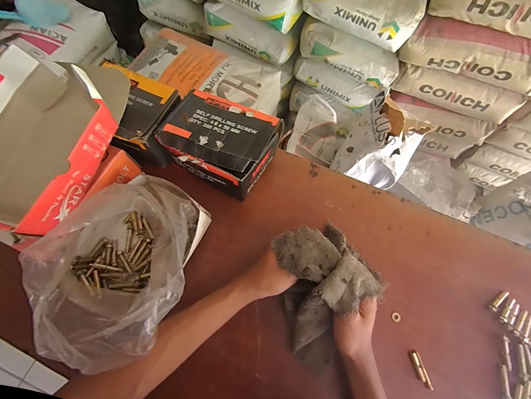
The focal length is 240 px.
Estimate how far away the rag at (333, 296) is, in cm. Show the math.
Opposite edges: (294, 229), (322, 368)
Physical size ~ 20.9 cm
Size in the image = sqrt((322 - 294)**2 + (368 - 229)**2) = 142 px
Distance = focal length * physical size / size in the image = 240 * 20.9 / 142 = 35.3 cm
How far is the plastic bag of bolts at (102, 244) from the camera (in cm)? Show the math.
Opposite edges: (111, 184), (111, 369)
Physical size ~ 25.8 cm
Size in the image = 369 - 184 = 185 px
Distance = focal length * physical size / size in the image = 240 * 25.8 / 185 = 33.5 cm
